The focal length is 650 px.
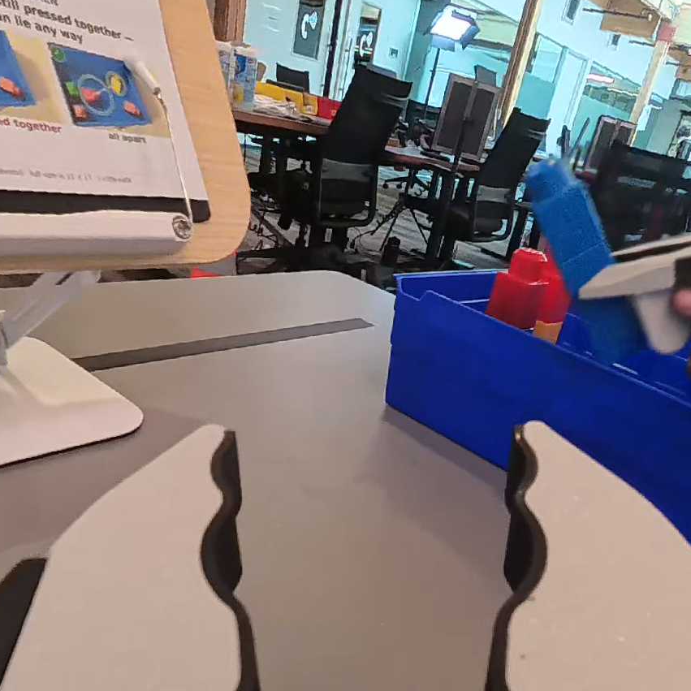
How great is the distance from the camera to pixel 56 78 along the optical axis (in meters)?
0.351

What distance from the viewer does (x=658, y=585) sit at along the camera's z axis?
7.9 cm

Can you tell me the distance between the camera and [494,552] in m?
0.361

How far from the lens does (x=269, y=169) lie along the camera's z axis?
377.8 cm

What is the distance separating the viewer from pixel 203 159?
1.354 feet

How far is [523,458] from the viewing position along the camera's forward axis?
0.373 ft

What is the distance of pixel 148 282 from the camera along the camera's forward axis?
0.711m

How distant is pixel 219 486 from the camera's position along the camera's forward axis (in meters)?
0.104

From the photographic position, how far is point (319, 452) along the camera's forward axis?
0.436 metres
